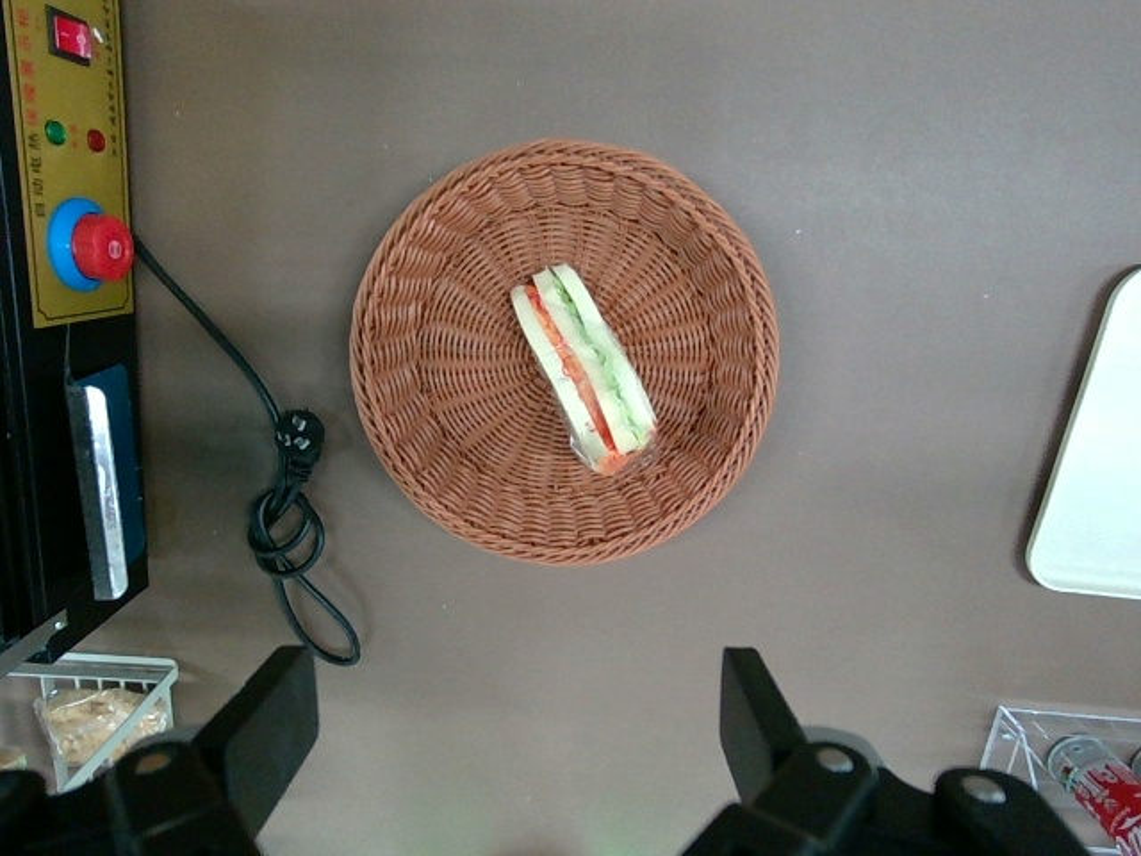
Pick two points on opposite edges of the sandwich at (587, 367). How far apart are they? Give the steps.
True span ~ 5.0 cm
Edges: (550, 383), (623, 352)
Span in pixels = sqrt((623 - 550)**2 + (383 - 352)**2) = 79 px
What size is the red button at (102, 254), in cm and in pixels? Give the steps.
True span ~ 4.2 cm
Edges: (102, 214), (102, 280)
Span in pixels = 280 - 214 = 66 px
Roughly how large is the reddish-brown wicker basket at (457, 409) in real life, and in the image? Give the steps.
True span ~ 28.9 cm
Edges: (352, 352), (776, 352)
Span in pixels = 776 - 352 = 424 px
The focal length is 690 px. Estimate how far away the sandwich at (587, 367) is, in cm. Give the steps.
Distance from the camera = focal length * true span / span in pixels = 690 * 5.0 / 79 = 43.7 cm
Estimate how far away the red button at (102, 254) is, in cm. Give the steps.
Distance from the camera = focal length * true span / span in pixels = 690 * 4.2 / 66 = 43.9 cm
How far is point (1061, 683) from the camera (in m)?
0.603
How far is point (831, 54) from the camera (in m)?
0.467
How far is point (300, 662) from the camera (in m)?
0.142
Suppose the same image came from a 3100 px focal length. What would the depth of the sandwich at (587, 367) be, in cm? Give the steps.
Distance from the camera = focal length * true span / span in pixels = 3100 * 5.0 / 79 = 196.2 cm
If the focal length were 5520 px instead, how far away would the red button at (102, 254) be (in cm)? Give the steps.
Distance from the camera = focal length * true span / span in pixels = 5520 * 4.2 / 66 = 351.3 cm
